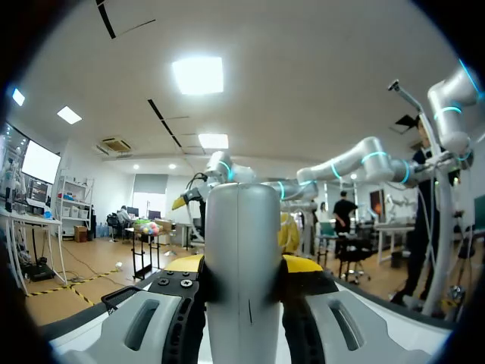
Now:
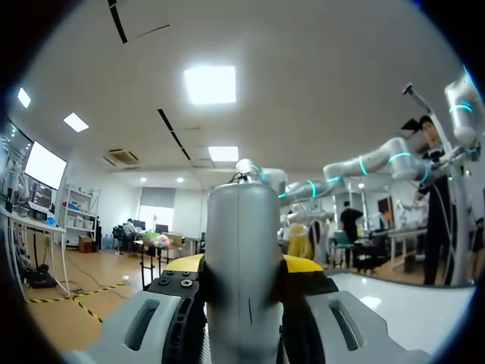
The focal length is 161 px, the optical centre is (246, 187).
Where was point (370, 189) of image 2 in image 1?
[363, 181]
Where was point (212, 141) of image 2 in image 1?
[202, 129]
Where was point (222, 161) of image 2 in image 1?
[212, 148]
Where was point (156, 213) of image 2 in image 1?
[149, 199]
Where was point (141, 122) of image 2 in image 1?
[132, 112]
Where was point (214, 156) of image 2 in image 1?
[204, 143]
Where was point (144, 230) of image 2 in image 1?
[137, 216]
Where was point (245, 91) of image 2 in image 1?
[233, 81]
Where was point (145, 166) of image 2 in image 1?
[137, 154]
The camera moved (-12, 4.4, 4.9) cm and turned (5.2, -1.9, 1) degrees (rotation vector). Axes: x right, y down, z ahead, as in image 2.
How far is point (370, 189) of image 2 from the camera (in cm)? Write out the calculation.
In image 1: (363, 181)
Lens distortion: too large to triangulate
Estimated depth ≈ 432.6 cm
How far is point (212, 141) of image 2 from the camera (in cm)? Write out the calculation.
In image 1: (202, 129)
Lens distortion: too large to triangulate
Estimated depth ≈ 296.4 cm
